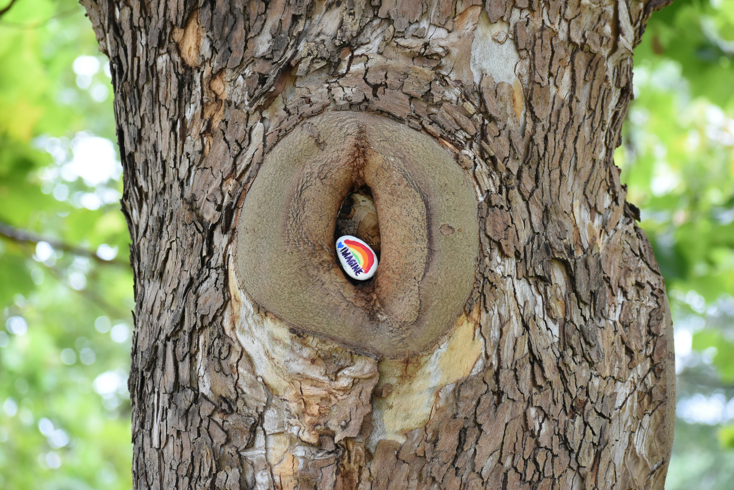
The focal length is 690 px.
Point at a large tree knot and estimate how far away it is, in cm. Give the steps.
Location: (404, 234)
Opposite edges: (263, 163), (461, 311)
Apparent span = sqrt((461 - 263)**2 + (311 - 163)**2) = 247 px
Real span ~ 27.6 cm
Depth = focal length * real span / apparent span = 690 * 27.6 / 247 = 77.1 cm
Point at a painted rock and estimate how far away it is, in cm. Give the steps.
Location: (356, 257)
Opposite edges: (340, 236), (370, 276)
Apparent span = sqrt((370 - 340)**2 + (276 - 236)**2) = 50 px
Real span ~ 5.7 cm
Depth = focal length * real span / apparent span = 690 * 5.7 / 50 = 78.7 cm
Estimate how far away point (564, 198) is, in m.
0.879
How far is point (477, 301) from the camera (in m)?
0.780
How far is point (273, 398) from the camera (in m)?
0.772
